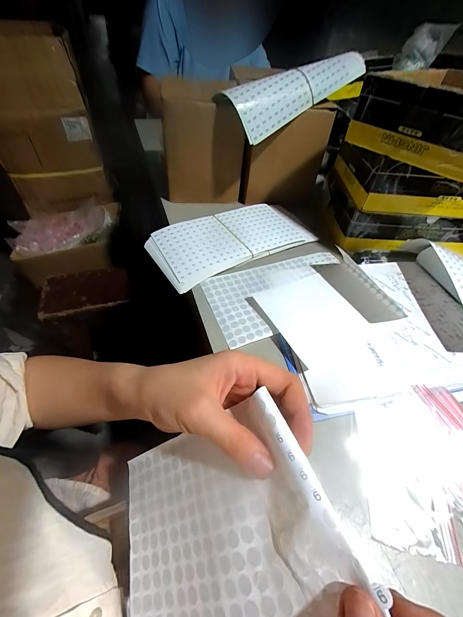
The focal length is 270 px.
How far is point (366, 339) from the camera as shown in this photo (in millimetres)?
339

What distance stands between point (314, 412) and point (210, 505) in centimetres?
13.3

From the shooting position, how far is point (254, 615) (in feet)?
0.540

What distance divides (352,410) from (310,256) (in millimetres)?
250

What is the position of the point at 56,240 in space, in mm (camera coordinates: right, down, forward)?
(-552, -214, 841)

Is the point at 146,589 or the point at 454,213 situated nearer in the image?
the point at 146,589

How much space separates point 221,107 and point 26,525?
0.536 m

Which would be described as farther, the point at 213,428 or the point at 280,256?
the point at 280,256

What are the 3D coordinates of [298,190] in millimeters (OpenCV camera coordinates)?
(139, -245, 549)

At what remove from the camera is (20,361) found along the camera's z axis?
0.294m

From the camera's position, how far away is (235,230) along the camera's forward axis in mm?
450

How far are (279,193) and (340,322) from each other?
0.326 meters

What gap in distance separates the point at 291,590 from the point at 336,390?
0.572 feet

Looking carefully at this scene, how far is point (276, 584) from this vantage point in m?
0.164

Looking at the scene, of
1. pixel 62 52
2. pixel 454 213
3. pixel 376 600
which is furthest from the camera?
pixel 62 52

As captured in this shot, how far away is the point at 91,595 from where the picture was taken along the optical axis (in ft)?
0.727

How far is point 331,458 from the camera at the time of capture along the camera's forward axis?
0.252 meters

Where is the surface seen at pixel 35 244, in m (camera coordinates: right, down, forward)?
(-0.620, -0.202, 0.840)

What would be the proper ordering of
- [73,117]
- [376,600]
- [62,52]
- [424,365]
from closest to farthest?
1. [376,600]
2. [424,365]
3. [62,52]
4. [73,117]

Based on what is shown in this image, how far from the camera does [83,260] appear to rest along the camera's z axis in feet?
2.552

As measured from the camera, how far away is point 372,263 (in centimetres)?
43.7

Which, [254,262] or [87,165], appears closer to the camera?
[254,262]

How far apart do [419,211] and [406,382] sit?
0.271 meters
